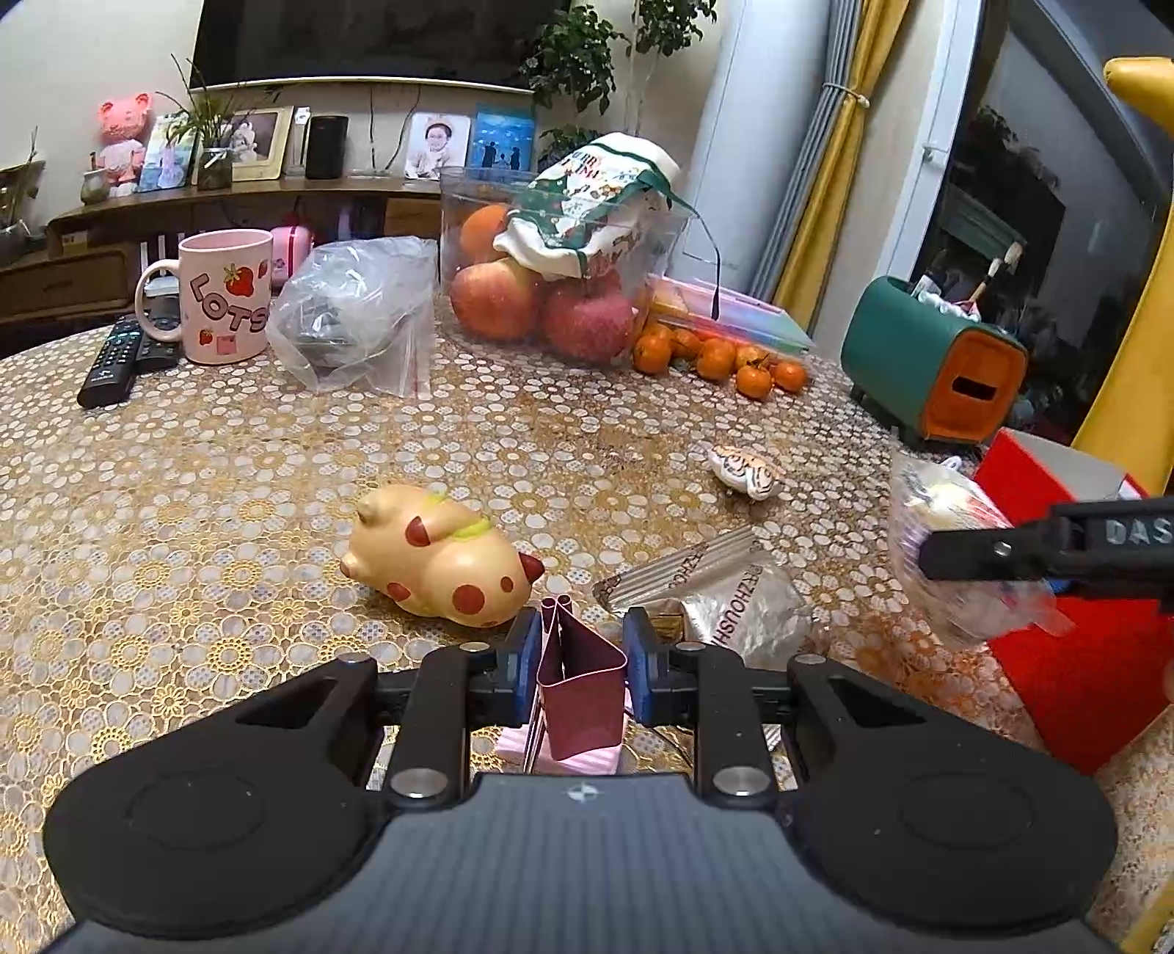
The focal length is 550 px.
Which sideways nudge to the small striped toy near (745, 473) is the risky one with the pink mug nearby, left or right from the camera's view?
Left.

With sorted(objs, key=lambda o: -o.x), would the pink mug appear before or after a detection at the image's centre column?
After.

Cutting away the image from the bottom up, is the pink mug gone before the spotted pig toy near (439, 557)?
No.

